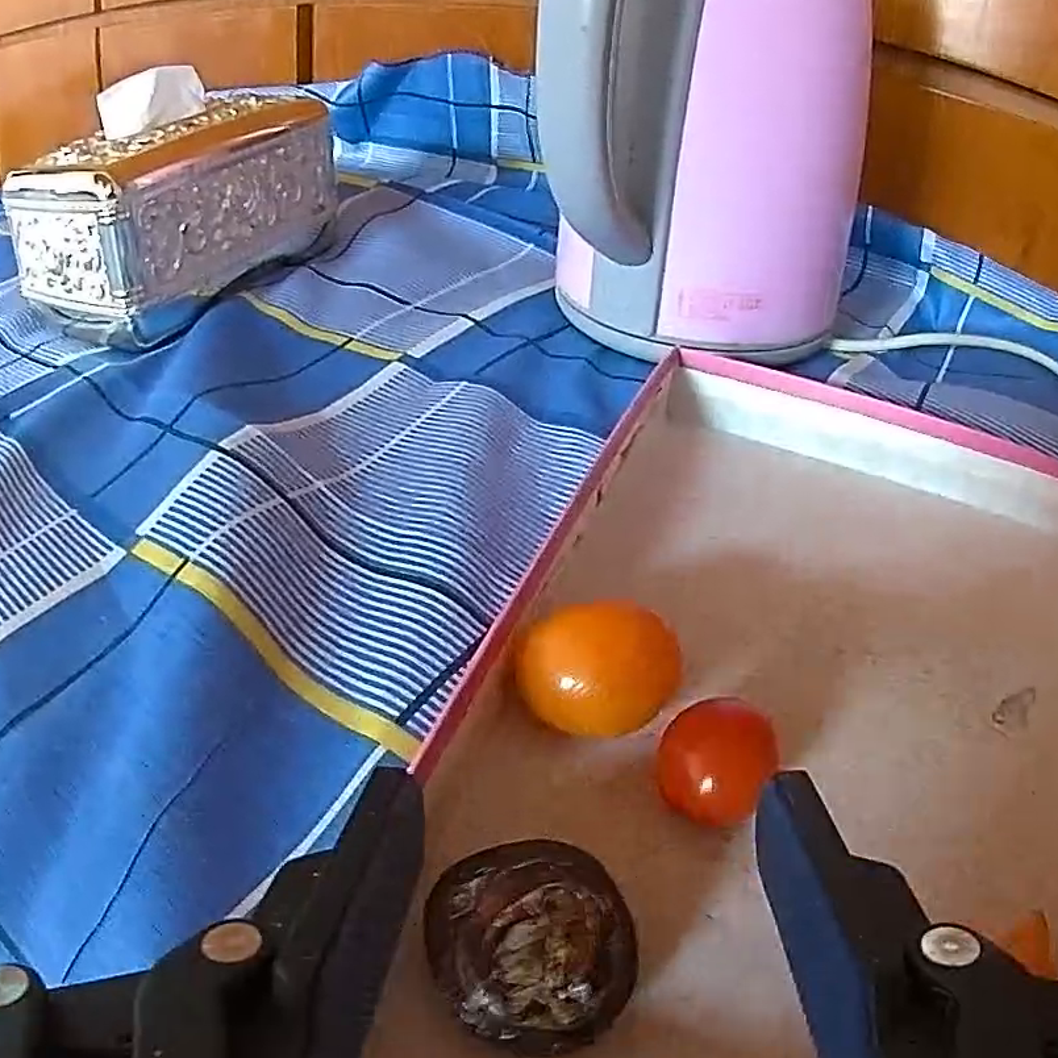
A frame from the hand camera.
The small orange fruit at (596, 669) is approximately 0.039 m in width.
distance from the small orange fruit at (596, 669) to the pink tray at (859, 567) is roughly 0.122 m
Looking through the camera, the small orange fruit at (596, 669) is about 0.182 m away.
